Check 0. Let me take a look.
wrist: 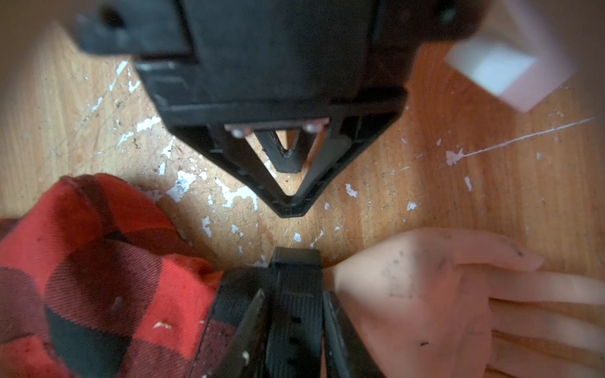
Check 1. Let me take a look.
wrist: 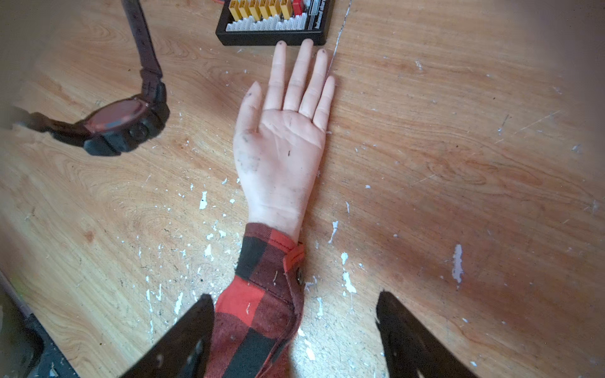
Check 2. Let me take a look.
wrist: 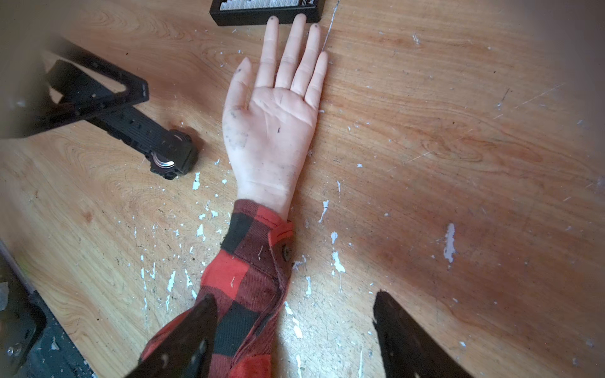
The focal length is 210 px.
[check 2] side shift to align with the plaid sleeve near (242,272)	Left by 41 mm
